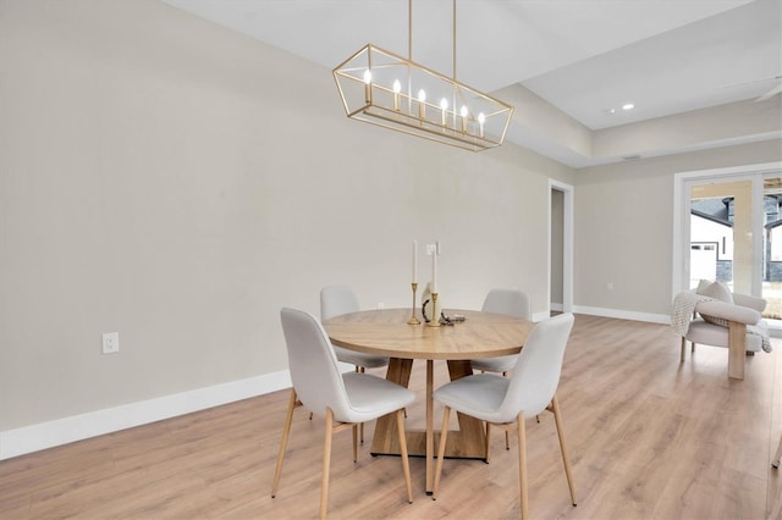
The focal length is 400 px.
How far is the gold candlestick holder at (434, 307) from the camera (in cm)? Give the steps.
Edge pixels: (434, 292), (434, 327)
Actual span ≈ 18.5 cm
Span in pixels = 327 − 292 = 35 px
Depth = focal length × actual span / span in pixels = 400 × 18.5 / 35 = 211.4 cm
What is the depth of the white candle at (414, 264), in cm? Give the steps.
Edge pixels: (414, 240), (414, 283)
Actual span ≈ 23.3 cm
Span in pixels = 283 − 240 = 43 px
Depth = focal length × actual span / span in pixels = 400 × 23.3 / 43 = 216.7 cm
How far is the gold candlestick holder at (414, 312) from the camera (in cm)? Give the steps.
Edge pixels: (417, 282), (413, 325)
Actual span ≈ 23.1 cm
Span in pixels = √((417 − 413)² + (325 − 282)²) = 43 px
Depth = focal length × actual span / span in pixels = 400 × 23.1 / 43 = 214.9 cm
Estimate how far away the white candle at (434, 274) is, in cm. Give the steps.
Edge pixels: (435, 248), (434, 294)
Actual span ≈ 23.7 cm
Span in pixels = √((435 − 434)² + (294 − 248)²) = 46 px
Depth = focal length × actual span / span in pixels = 400 × 23.7 / 46 = 206.1 cm
